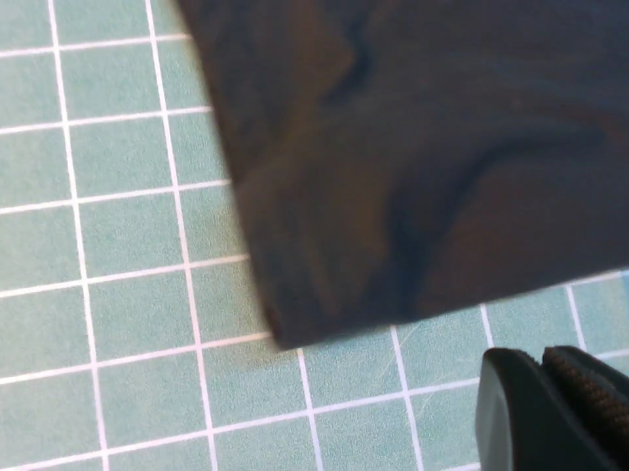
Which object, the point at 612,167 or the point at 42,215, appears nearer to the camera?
the point at 42,215

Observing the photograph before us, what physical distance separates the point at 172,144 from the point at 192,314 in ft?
0.28

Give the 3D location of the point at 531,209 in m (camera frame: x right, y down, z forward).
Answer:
(0.112, -0.013, 0.310)

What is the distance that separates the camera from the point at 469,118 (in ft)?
1.03

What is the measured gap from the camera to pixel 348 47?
31.7cm

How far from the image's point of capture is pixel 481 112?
1.039 ft

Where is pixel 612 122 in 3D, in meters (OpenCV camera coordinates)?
(0.160, -0.061, 0.324)

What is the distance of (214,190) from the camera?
0.30 m

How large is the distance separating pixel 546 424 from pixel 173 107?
255mm

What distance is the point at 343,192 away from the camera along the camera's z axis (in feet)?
0.99

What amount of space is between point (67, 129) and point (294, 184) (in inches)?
4.55

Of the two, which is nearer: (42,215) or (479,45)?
(42,215)

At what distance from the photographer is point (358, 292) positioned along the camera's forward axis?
295mm

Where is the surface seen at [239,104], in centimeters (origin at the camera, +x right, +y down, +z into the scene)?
(-3.9, -6.8, 30.6)

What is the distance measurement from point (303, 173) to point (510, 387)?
0.22 m

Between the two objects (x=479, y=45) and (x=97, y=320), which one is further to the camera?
(x=479, y=45)

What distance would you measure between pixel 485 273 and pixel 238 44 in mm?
175

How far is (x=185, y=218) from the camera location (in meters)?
0.29

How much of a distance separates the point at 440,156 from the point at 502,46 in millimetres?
73

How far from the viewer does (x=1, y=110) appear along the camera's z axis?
0.951 ft

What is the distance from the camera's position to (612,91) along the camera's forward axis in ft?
1.07
